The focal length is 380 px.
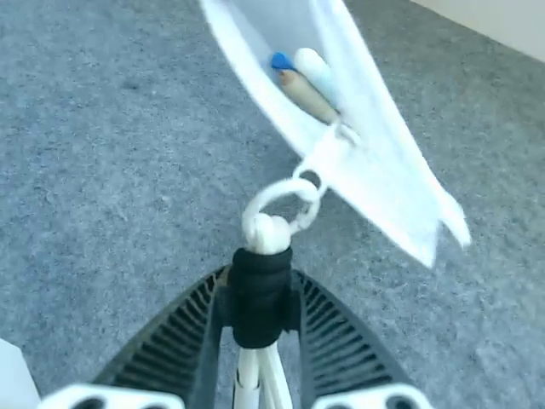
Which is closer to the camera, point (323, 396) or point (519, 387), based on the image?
point (323, 396)

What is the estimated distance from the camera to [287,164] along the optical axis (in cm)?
30.9

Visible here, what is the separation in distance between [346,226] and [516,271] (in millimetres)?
114

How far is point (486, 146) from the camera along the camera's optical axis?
1.056 ft

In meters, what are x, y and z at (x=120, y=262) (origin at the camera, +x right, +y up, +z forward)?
(-0.108, -0.038, 0.257)

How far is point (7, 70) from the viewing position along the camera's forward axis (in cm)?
38.0

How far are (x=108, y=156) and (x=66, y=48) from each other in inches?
6.85

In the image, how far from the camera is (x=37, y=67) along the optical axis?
383 mm

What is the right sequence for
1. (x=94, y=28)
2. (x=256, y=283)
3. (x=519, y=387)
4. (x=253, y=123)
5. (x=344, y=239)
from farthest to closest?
(x=94, y=28) → (x=253, y=123) → (x=344, y=239) → (x=519, y=387) → (x=256, y=283)

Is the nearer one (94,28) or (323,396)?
(323,396)

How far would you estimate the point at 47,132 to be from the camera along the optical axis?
1.080ft

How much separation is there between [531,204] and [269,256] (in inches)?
10.27

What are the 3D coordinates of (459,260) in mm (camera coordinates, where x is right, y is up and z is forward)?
(119, -37, 258)

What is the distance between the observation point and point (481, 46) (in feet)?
1.341

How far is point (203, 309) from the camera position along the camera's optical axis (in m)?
0.101

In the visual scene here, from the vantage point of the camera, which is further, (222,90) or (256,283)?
(222,90)

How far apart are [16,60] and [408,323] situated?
0.438m

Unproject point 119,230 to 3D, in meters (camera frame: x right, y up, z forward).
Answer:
(-0.115, -0.018, 0.272)

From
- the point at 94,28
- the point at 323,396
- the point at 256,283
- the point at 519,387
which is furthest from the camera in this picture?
the point at 94,28

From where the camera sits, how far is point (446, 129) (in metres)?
0.334

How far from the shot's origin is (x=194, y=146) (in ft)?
1.052

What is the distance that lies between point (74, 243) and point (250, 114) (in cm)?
17.6
